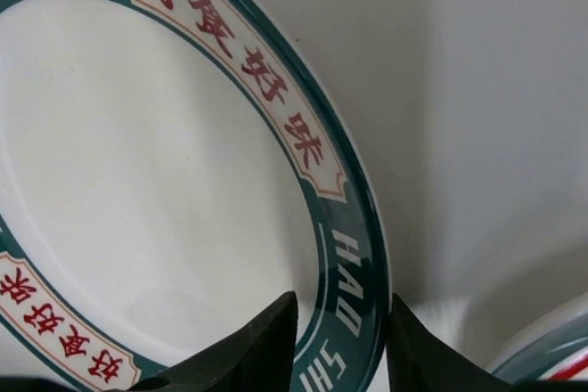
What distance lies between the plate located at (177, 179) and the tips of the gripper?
Straight-line range from the fingertips to the plate located at (177, 179): 6.9 cm.
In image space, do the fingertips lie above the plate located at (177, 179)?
No.
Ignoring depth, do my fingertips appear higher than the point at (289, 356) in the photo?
Yes.
